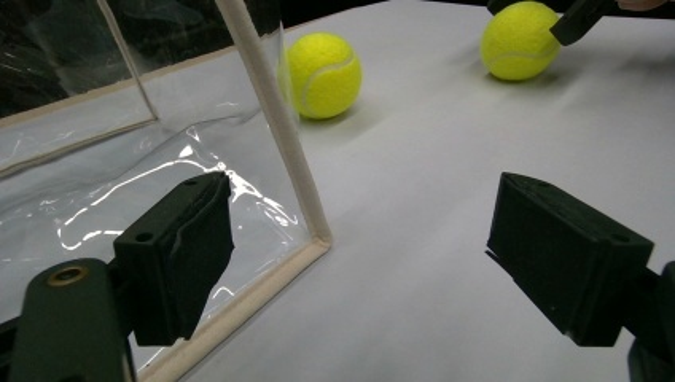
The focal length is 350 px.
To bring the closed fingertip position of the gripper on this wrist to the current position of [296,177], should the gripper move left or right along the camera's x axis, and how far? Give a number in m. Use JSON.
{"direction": "left", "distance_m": 0.028}

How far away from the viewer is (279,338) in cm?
14.1

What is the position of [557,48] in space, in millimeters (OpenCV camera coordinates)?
(193, -123, 297)

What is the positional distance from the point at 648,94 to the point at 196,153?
37.9 cm

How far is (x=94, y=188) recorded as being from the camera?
0.234 meters

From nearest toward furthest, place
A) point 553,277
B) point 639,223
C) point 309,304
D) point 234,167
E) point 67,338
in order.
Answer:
point 67,338
point 553,277
point 309,304
point 639,223
point 234,167

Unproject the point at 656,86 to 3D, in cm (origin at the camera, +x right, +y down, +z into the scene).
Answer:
(28.4, -9.2, 30.3)

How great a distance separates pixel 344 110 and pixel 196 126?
0.423 feet

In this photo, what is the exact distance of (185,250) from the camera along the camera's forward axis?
0.239 ft

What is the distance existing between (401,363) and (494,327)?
0.042 m

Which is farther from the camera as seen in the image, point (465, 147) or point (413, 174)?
point (465, 147)

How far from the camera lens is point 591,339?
0.224 feet

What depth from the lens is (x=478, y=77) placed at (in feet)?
1.136

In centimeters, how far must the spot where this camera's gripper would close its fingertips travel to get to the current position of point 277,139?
5.7

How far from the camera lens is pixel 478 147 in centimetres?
24.5

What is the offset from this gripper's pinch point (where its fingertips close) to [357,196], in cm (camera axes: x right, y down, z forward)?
(0.2, -0.3, 9.7)

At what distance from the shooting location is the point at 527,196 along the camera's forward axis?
81 mm

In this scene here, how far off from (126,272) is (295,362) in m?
0.087

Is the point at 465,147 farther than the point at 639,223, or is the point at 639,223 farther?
the point at 465,147

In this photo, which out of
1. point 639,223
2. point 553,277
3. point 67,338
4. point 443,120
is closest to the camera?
point 67,338

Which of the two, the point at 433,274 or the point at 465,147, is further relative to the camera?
the point at 465,147

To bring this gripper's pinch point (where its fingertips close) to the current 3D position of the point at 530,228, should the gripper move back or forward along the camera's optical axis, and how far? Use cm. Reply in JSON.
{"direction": "back", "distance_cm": 3.3}

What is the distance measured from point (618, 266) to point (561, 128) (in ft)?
0.776

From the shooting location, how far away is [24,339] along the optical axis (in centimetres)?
5.0

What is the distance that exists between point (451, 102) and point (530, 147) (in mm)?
86

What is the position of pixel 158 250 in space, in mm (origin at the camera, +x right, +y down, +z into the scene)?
(-34, 12, 65)

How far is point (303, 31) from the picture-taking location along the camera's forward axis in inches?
20.60
